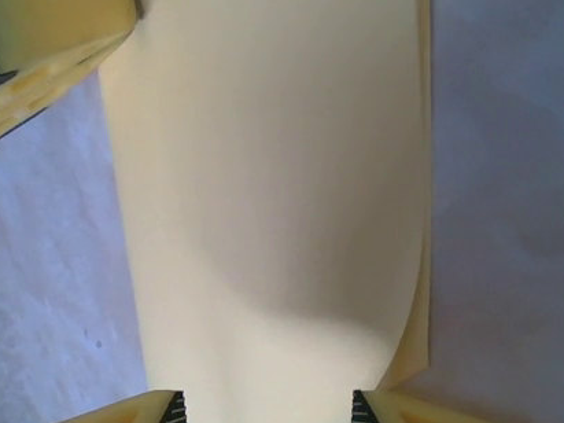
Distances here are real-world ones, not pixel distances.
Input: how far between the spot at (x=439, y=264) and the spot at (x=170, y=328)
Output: 3.6 inches.
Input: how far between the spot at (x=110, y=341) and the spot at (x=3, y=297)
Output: 4.6 inches.
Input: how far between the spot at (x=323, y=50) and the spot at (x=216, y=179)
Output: 1.6 inches.
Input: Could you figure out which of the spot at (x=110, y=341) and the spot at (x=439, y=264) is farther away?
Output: The spot at (x=110, y=341).
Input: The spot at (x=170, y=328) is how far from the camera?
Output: 6.0 inches.
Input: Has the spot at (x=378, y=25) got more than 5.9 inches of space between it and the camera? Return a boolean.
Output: False
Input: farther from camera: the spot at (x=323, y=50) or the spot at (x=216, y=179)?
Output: The spot at (x=216, y=179).
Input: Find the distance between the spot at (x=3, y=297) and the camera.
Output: 10.6 inches.
